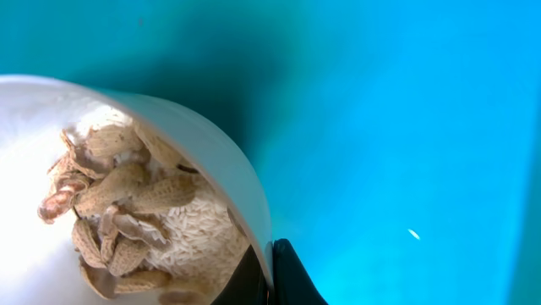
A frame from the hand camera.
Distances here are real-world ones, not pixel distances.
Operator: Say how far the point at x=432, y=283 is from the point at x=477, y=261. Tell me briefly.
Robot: 0.028 m or so.
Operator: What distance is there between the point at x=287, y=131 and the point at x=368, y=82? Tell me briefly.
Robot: About 0.043 m, straight-line.
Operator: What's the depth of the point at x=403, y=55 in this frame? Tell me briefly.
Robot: Roughly 0.120 m.
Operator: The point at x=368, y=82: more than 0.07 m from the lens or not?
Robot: Yes
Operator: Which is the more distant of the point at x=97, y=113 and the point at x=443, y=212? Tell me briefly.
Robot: The point at x=443, y=212, by depth.
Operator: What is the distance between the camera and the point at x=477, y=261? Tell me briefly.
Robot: Approximately 0.158 m.
